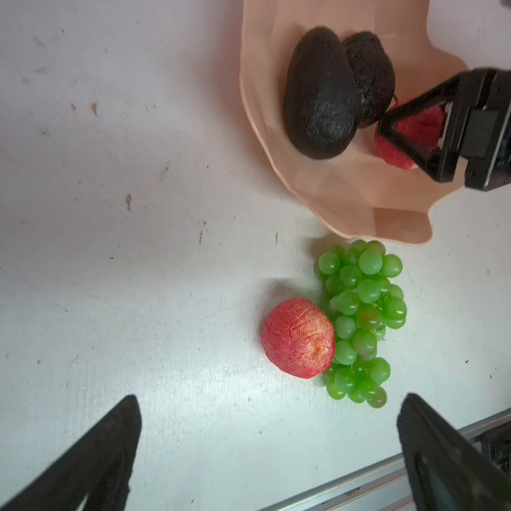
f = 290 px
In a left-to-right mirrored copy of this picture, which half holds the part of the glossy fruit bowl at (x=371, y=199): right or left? Left
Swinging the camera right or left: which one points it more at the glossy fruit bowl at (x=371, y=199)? Right
